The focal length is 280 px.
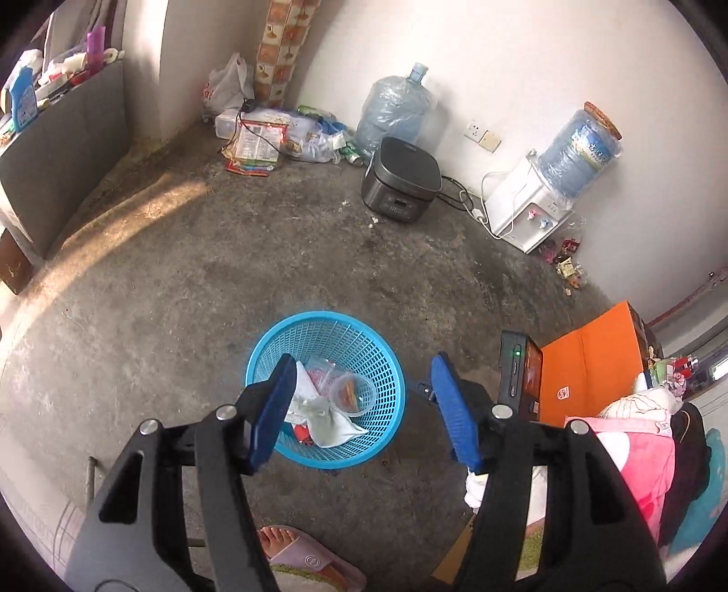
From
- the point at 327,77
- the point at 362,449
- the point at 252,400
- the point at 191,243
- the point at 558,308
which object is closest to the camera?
the point at 252,400

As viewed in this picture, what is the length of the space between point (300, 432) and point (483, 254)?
3.191 ft

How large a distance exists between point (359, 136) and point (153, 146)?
86.1cm

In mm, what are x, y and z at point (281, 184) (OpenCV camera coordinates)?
(-286, -357, 872)

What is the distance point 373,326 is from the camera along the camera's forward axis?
728 mm

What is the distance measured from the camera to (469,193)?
52.30 inches

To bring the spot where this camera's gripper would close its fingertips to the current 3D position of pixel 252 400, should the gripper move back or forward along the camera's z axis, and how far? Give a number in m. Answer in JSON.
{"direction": "back", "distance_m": 0.047}

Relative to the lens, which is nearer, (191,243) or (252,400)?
(252,400)

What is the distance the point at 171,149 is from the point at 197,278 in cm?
62.4

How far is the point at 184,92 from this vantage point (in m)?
0.702

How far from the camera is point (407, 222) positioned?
0.946m

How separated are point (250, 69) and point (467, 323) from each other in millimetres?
1344

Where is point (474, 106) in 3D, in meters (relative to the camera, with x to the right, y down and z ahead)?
(0.486, -0.824, 0.995)

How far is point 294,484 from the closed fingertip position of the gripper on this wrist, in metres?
0.517

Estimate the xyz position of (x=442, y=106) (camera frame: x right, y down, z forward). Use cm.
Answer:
(34.4, -82.6, 103.8)

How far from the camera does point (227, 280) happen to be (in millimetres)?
638

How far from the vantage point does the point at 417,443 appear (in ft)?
1.973

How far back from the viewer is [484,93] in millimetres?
929

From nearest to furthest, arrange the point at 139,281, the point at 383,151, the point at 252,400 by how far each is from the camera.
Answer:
the point at 252,400, the point at 139,281, the point at 383,151

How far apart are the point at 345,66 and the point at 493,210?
988mm

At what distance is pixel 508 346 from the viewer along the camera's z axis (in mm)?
240

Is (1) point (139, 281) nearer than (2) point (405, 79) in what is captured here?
Yes

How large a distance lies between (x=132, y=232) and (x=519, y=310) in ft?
4.505

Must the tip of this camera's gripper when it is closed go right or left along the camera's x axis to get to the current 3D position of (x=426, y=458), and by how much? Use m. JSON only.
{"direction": "right", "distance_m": 0.147}

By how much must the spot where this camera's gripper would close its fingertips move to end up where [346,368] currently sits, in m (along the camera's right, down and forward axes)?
(-0.040, 0.126, 0.423)

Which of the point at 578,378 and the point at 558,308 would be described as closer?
the point at 578,378

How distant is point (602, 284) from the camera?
1.493 m
